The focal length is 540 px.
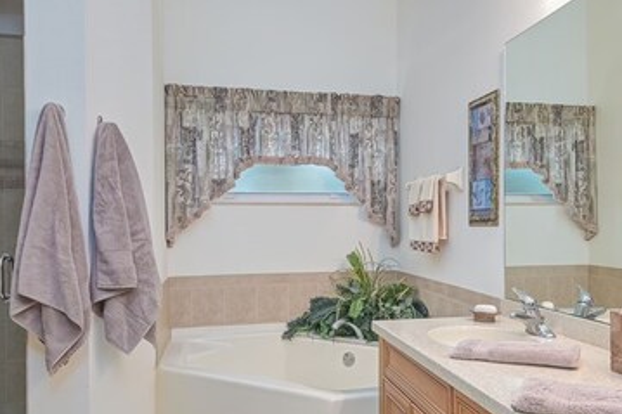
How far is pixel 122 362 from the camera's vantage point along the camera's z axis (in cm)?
260

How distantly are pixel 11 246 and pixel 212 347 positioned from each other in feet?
4.23

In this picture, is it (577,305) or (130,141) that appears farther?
(130,141)

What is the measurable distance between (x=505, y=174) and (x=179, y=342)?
2.23 m

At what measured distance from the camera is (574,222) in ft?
5.91

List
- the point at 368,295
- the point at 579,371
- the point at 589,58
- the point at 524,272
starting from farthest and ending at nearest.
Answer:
the point at 368,295
the point at 524,272
the point at 589,58
the point at 579,371

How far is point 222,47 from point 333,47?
2.55 feet

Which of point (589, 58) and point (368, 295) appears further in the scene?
point (368, 295)

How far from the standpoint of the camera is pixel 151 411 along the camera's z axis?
113 inches

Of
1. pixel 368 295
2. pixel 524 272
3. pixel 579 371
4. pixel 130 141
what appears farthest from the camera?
pixel 368 295

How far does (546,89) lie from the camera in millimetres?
1931

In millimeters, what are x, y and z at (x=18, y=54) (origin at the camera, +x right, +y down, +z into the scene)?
(-1689, -889, 3377)

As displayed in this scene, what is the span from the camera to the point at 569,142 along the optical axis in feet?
5.94

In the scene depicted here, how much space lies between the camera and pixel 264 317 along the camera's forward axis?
380 cm

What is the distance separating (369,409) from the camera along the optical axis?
2.36 meters

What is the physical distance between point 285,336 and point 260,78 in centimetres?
178

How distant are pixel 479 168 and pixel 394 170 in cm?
136

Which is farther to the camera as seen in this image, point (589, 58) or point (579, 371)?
point (589, 58)

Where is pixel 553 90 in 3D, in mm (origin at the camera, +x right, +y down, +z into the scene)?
(900, -429, 1897)

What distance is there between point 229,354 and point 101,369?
1070 millimetres

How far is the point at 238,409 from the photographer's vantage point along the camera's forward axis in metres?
2.65

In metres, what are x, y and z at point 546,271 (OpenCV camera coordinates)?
(0.90, 0.25, 1.95)

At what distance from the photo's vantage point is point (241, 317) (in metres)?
3.77
